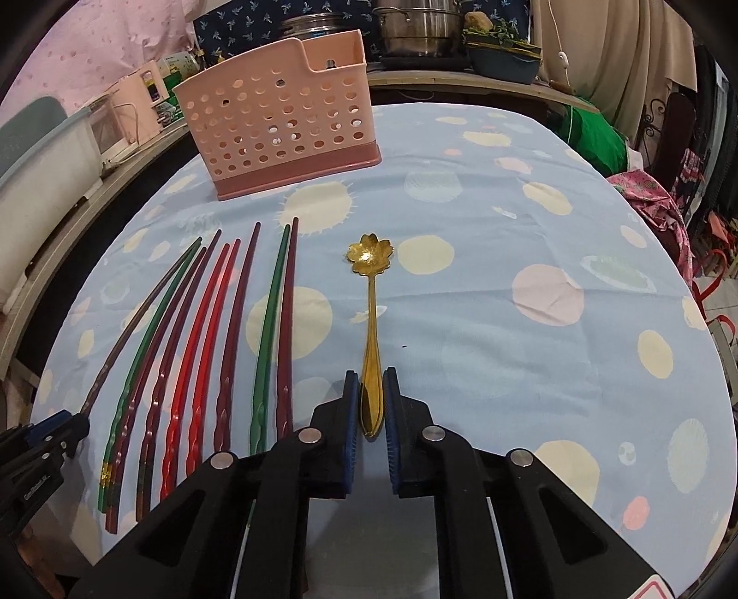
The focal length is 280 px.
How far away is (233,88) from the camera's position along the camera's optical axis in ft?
0.572

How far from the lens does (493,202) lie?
198 millimetres

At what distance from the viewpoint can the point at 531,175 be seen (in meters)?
0.224

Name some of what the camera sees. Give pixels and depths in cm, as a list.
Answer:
- gold flower-shaped spoon (371,295): 16.1 cm

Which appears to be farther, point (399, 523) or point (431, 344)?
point (431, 344)

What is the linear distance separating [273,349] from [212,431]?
2.23 inches

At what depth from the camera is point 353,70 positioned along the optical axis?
0.182 m

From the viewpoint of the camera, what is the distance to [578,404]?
10.5 cm

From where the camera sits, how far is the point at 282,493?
5.4 cm

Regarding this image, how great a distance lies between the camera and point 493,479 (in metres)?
0.064

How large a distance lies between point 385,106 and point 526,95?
1.620ft

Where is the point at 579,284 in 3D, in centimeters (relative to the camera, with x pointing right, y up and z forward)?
(13.1, 1.6, 14.4)

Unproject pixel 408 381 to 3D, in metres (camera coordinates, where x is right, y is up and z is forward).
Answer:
(0.017, -0.033, 0.128)

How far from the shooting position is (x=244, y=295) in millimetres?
174

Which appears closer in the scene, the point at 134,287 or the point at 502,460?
the point at 502,460

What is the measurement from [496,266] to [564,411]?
93mm

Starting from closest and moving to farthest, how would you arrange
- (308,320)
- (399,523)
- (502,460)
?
(502,460)
(399,523)
(308,320)

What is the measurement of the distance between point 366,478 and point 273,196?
0.248 metres
